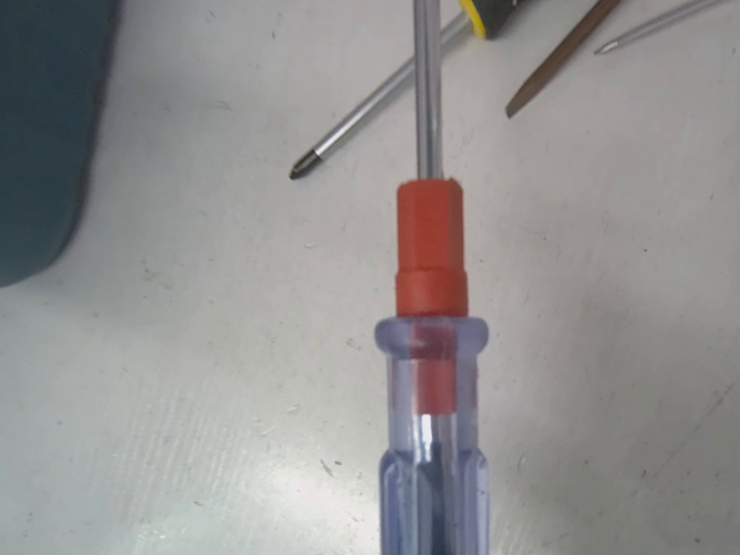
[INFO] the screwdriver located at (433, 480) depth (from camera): 72mm
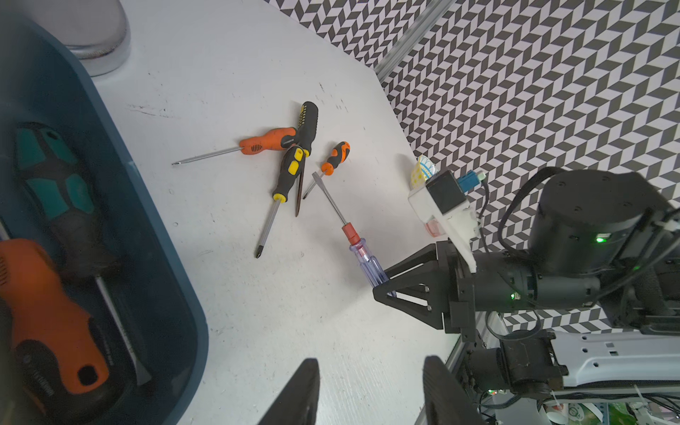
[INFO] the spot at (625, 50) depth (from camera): 484mm
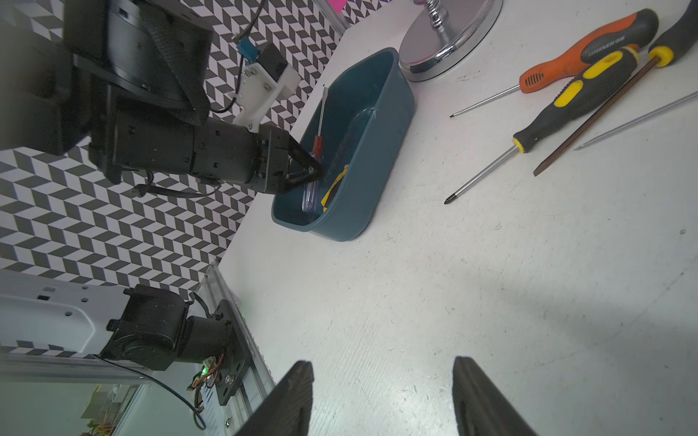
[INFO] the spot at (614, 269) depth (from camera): 140mm
